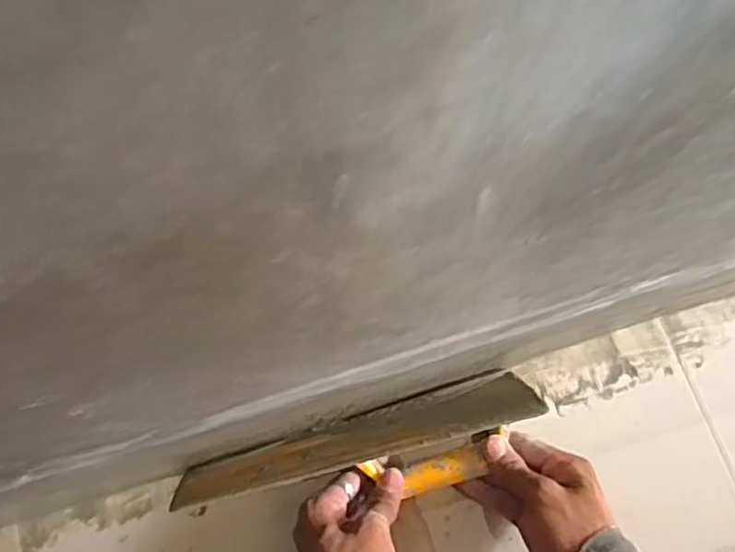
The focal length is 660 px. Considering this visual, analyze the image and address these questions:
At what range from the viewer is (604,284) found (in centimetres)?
37.4

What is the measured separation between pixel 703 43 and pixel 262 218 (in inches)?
3.64

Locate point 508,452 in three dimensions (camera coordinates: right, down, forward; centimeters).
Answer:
(11.2, 14.0, 53.1)

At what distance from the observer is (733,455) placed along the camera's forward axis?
59.1 cm

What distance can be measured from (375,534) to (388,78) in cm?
43.6

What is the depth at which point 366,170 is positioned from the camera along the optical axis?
0.433ft

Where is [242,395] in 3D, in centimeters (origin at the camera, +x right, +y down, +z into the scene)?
(-6.6, 6.3, 34.6)

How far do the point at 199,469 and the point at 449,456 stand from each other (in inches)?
8.60

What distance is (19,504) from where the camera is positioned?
56.7cm

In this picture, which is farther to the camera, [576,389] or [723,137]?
[576,389]

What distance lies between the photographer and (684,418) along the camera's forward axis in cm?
60.5

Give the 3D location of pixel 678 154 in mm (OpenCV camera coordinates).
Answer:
(86, -34, 188)

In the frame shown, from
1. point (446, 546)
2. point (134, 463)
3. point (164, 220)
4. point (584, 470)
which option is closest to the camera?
point (164, 220)

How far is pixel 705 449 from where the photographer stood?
0.596 meters

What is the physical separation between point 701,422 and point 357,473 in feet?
1.020

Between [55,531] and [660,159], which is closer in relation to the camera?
[660,159]

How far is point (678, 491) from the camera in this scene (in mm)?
598

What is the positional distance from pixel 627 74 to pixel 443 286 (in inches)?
5.24

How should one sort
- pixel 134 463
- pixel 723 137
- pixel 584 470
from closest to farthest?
1. pixel 723 137
2. pixel 584 470
3. pixel 134 463

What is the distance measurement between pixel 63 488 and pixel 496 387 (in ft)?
1.269

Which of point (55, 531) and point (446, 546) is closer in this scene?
point (55, 531)

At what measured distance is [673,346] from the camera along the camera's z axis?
0.618 m

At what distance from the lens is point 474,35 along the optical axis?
99mm
